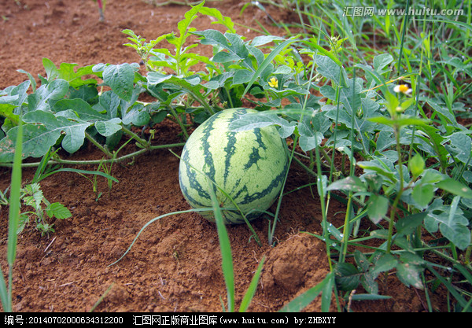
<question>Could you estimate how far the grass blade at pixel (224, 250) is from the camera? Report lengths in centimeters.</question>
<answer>About 71.6 centimeters.</answer>
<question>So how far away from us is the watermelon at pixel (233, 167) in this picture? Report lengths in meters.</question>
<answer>Approximately 0.910 meters.</answer>
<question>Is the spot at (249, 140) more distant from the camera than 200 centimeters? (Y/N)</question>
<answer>N</answer>
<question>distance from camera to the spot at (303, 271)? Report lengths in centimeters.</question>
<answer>It's roughly 83.0 centimeters from the lens.</answer>
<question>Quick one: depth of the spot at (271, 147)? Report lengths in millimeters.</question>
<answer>Roughly 956 millimeters from the viewpoint.</answer>
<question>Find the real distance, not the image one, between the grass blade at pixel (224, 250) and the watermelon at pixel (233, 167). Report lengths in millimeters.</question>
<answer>Approximately 230 millimeters.</answer>
